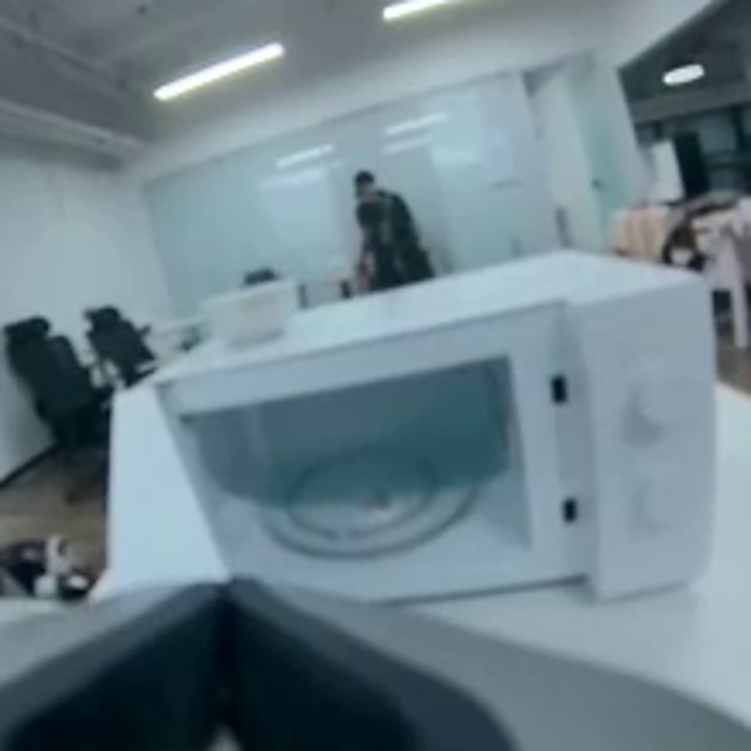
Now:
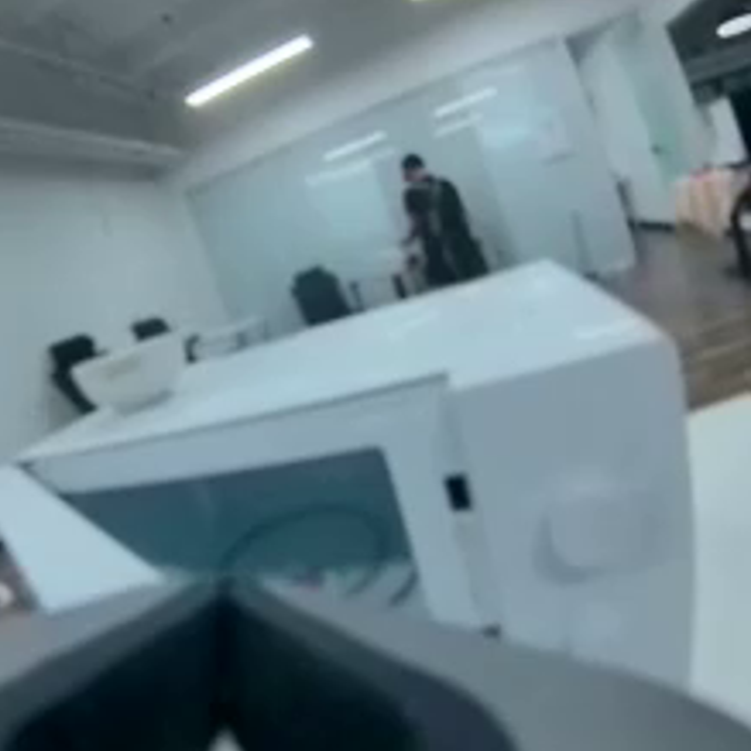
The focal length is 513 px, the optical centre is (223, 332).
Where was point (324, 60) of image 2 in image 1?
[291, 68]
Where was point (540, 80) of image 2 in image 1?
[493, 109]
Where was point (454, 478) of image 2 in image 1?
[557, 379]
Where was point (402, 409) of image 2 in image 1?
[516, 329]
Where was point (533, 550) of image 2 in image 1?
[621, 430]
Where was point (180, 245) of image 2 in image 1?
[132, 237]
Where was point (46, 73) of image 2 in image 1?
[17, 51]
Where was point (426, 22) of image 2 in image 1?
[392, 43]
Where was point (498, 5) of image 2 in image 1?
[463, 34]
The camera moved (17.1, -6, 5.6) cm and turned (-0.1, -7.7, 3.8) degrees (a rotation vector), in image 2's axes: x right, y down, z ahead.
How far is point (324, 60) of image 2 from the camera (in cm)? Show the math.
Match in image 1: (291, 68)
Lens distortion: too large to triangulate
Depth: about 509.0 cm
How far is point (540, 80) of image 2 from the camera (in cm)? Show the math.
Match in image 1: (493, 109)
Lens distortion: too large to triangulate
Depth: about 428.2 cm
